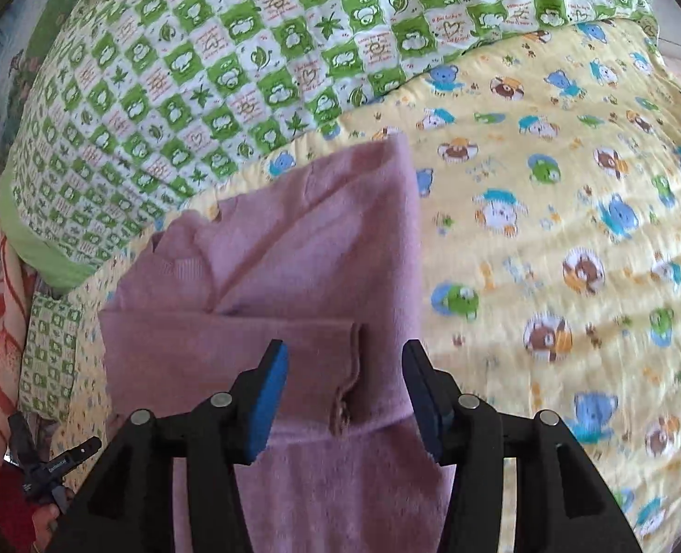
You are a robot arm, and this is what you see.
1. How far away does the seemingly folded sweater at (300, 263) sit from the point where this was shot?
Measured from the camera, the seemingly folded sweater at (300, 263) is 0.192 metres away.
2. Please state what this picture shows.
The picture shows a partly folded mauve garment lying on patterned bedding, with two dark gripper jaws in the foreground.
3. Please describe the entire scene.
A mauve garment, partly folded, is spread over yellow fabric printed with cartoon animals. Behind it lies green and white checked fabric, and part of a second black device and a hand are visible at the lower left. Two black gripper jaws extend into the view from the bottom edge.
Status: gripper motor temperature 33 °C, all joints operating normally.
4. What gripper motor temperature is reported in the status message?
The reported gripper motor temperature is 33 °C.
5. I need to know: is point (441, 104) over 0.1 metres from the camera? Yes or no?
yes
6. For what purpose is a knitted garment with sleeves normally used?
It is normally worn on the upper body to keep a person warm.
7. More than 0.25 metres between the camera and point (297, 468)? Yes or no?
no
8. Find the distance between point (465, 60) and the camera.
From the viewpoint of this photo, point (465, 60) is 0.191 metres away.
